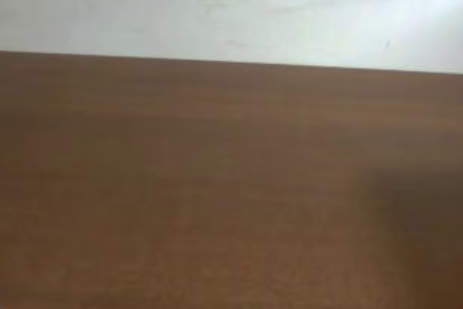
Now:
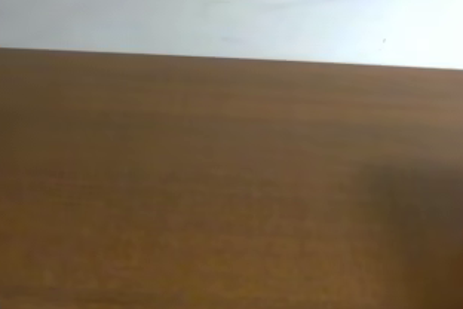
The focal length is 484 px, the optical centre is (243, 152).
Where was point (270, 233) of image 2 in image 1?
[274, 238]
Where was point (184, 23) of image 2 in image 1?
[188, 26]
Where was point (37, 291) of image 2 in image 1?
[42, 295]
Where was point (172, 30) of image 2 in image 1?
[177, 34]
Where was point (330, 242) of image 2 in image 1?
[333, 247]
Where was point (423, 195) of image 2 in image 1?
[427, 200]
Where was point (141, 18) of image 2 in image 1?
[146, 22]
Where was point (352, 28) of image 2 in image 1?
[356, 33]
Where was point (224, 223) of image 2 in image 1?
[228, 227]
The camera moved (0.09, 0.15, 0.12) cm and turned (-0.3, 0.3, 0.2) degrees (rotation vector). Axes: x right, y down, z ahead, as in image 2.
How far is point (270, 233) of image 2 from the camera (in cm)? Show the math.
Same point in image 1: (274, 238)
Lens distortion: small
Without the rotation = (274, 238) rotated by (0.3, -0.3, -0.2) degrees = (272, 235)
Parallax in x = 272 - 270 = 2 px, too small to triangulate
Depth by eye ≈ 35.2 cm
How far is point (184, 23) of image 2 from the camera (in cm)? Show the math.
Same point in image 1: (188, 26)
Lens distortion: small
Without the rotation = (188, 26) rotated by (0.3, -0.3, -0.2) degrees = (185, 23)
Parallax in x = 185 - 184 = 1 px, too small to triangulate
Depth by eye ≈ 59.9 cm
